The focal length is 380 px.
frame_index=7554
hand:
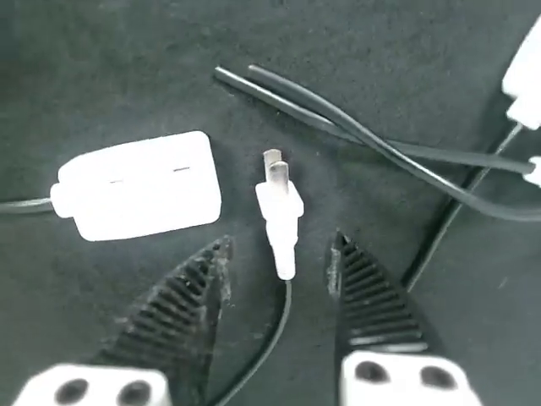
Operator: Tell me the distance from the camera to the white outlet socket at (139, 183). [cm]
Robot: 12.6
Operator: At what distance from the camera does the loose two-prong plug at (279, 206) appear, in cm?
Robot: 14.2
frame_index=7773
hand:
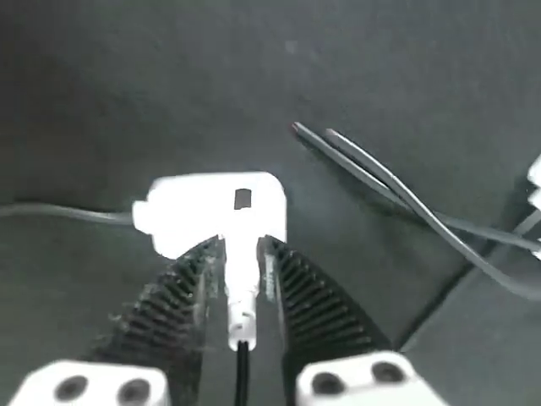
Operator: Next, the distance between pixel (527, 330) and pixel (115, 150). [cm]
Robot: 22.8
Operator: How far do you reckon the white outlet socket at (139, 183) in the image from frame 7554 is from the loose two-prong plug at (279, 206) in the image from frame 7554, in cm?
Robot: 5.0
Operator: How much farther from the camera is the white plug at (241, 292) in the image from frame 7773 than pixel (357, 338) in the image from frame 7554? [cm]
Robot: 3.8
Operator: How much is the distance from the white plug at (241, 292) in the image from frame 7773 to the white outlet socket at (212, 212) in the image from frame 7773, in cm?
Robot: 3.9
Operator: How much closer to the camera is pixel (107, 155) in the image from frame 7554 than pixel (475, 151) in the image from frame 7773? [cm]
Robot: 3.3
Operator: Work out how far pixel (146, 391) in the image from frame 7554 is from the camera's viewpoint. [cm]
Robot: 7.3
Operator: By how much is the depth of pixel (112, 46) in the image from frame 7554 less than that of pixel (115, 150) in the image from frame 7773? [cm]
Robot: 2.2
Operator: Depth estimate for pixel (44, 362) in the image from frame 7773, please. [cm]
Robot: 18.5
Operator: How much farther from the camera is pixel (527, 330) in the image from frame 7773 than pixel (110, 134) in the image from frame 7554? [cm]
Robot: 7.1
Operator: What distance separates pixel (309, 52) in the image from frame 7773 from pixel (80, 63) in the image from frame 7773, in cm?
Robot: 8.3
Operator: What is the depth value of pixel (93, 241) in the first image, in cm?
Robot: 15.1
